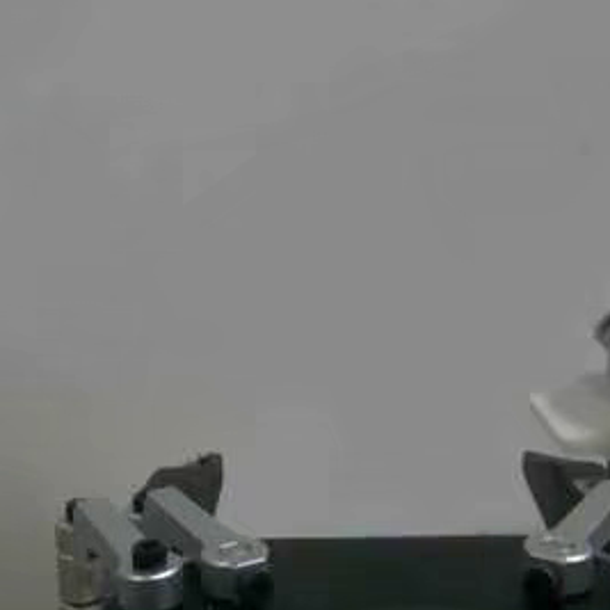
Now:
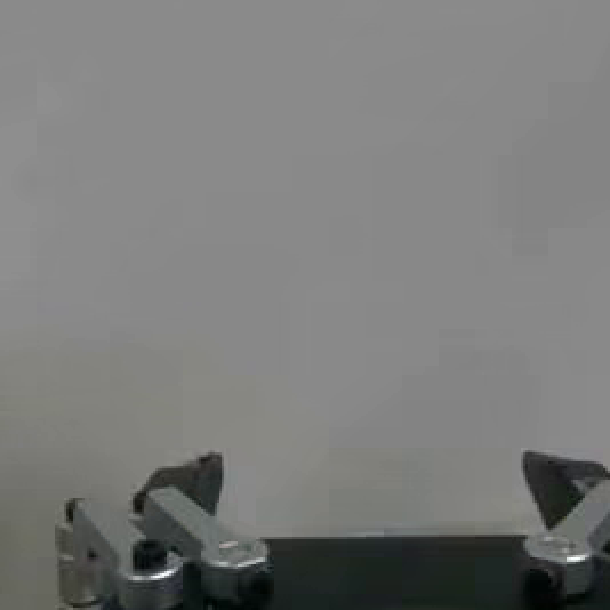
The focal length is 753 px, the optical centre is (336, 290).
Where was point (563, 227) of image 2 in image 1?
[493, 240]
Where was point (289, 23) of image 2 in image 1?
[223, 38]
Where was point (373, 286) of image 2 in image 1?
[307, 298]
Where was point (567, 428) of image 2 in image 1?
[500, 439]
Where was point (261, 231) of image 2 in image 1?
[196, 243]
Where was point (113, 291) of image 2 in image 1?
[46, 302]
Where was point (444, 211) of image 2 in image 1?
[377, 224]
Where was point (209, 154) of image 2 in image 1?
[143, 166]
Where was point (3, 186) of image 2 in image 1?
out of view
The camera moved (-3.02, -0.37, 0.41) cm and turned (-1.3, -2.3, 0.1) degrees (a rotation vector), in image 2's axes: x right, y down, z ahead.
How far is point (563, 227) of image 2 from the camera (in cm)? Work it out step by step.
In image 1: (493, 240)
Lens distortion: small
Corrected for the turn = (493, 240) rotated by (1.3, 2.3, -0.1) degrees = (525, 222)
Parallax in x = 525 - 563 = -38 px
Pixels from centre = 525 - 336 = 189 px
Depth = (focal length × move right - pixels from centre × move ahead) / parallax = (753 × (-3.02) - 189 × 0.41) / (-38) = (-2274.06 - 77.49) / (-38) = -2351.55 / (-38) = 61.9 cm
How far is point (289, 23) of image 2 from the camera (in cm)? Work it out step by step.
In image 1: (223, 38)
Lens distortion: small
Corrected for the turn = (223, 38) rotated by (1.3, 2.3, -0.1) degrees = (253, 20)
Parallax in x = 253 - 289 = -36 px
Pixels from centre = 253 - 336 = -83 px
Depth = (focal length × move right - pixels from centre × move ahead) / parallax = (753 × (-3.02) - (-83) × 0.41) / (-36) = (-2274.06 - (-34.03)) / (-36) = -2240.03 / (-36) = 62.2 cm
